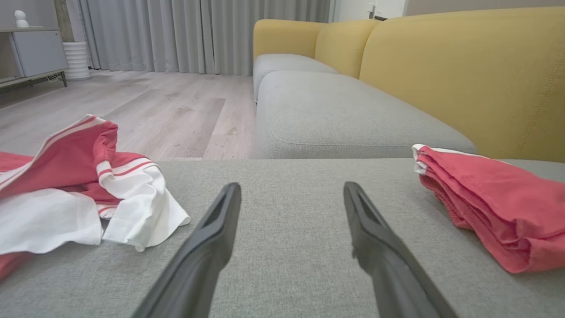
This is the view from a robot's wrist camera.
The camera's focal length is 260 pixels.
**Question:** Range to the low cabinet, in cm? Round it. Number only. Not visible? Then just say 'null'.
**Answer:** 185

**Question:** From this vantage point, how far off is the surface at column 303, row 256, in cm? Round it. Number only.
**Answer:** 22

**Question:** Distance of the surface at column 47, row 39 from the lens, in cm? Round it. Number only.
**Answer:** 212

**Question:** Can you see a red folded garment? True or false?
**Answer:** True

